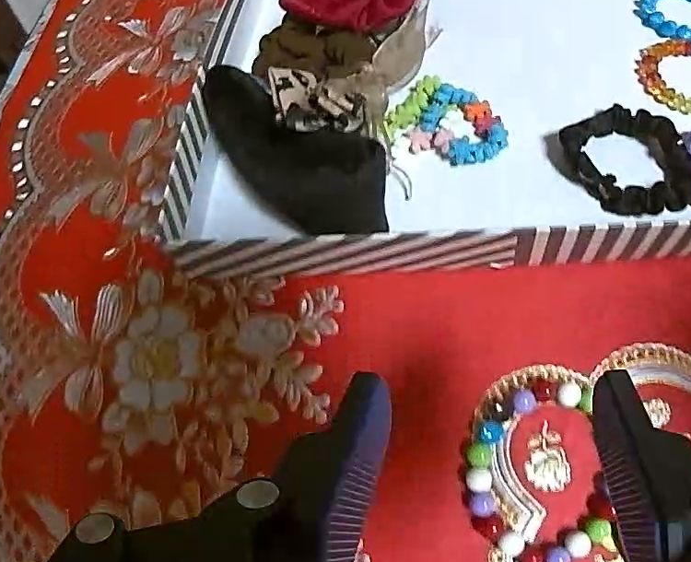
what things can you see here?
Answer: i can see a striped box with scrunchies and colorful beaded bracelets in it, another beaded bracelet, a red patterned tablecloth and two dark gripper fingers.
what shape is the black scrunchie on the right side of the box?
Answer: it's a ring with an open middle.
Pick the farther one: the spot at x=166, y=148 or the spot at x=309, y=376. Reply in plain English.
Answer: The farther one is the spot at x=166, y=148.
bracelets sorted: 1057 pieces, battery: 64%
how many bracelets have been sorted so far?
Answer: 1057 pieces have been sorted so far.
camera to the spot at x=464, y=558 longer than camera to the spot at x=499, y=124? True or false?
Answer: False
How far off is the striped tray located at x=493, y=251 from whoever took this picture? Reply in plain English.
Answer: I'd estimate 20.9 cm.
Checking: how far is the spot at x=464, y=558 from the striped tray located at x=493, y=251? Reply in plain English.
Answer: Looks like 11.6 cm.
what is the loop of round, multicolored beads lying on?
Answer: it's lying on the red patterned tablecloth.
